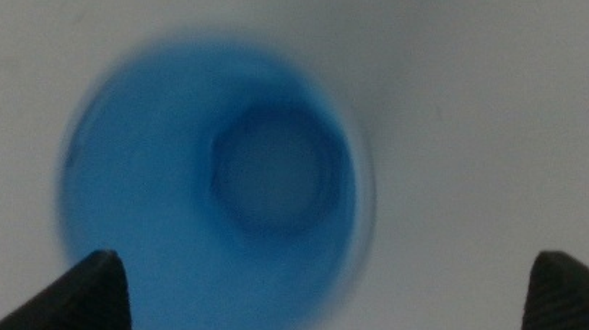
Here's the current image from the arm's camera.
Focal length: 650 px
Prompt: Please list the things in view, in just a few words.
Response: Blue cup, pale surface, two dark gripper tips

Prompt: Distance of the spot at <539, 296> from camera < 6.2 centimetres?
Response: Nope.

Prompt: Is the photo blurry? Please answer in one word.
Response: Yes

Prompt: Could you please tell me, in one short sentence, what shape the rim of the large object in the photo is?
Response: The rim is rounded, like a circle or oval.

